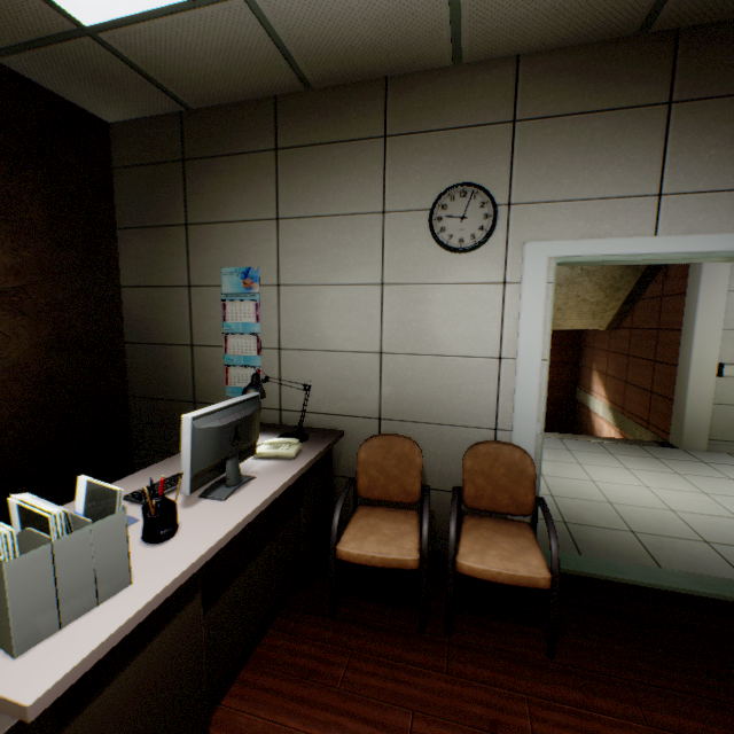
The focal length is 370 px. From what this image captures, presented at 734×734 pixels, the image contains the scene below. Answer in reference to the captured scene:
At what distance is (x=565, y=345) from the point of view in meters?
9.74

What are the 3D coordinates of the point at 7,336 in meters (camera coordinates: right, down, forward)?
(-2.38, -0.20, 2.43)

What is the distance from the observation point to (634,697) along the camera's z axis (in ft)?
5.48

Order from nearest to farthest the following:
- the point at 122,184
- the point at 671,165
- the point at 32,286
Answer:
the point at 671,165
the point at 32,286
the point at 122,184

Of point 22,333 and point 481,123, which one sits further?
point 22,333

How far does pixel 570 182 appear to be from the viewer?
222 centimetres

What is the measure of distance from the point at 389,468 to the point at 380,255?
147 cm

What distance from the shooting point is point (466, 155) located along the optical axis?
92.8 inches

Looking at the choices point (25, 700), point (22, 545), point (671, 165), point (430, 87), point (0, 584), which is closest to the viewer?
point (25, 700)

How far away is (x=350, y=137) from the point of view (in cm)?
254

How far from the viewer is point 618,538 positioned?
2904 millimetres

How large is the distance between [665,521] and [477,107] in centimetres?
361

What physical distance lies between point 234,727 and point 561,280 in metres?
6.86

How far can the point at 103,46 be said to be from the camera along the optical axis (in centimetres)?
219

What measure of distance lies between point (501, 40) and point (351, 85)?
961 millimetres

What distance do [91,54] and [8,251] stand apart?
1.35 metres

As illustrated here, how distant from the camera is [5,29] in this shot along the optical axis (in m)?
2.06

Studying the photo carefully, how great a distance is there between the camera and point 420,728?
1.53 meters

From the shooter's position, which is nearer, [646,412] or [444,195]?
[444,195]

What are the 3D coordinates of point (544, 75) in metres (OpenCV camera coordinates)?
(1.06, -1.74, 2.19)

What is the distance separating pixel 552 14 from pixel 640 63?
1.98ft

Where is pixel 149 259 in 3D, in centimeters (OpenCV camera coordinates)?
(-183, -90, 310)

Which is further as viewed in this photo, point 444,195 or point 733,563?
point 733,563
